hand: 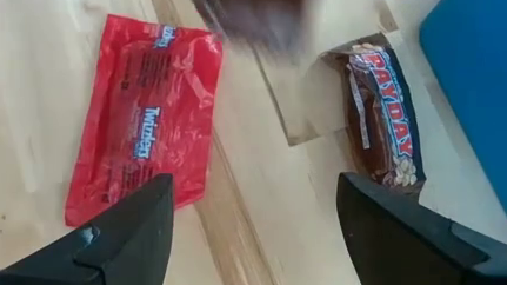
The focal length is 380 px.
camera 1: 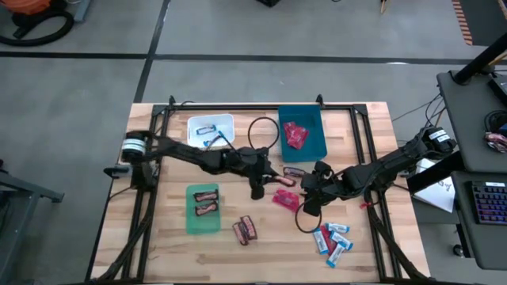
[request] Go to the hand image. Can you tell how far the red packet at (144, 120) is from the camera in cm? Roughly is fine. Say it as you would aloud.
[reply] Eighteen centimetres
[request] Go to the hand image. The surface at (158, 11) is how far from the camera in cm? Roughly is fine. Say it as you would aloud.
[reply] Twenty-one centimetres
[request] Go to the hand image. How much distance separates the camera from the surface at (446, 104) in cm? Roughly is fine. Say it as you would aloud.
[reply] Twenty-two centimetres
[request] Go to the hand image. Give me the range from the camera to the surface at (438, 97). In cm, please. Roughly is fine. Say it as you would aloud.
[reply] Twenty-two centimetres
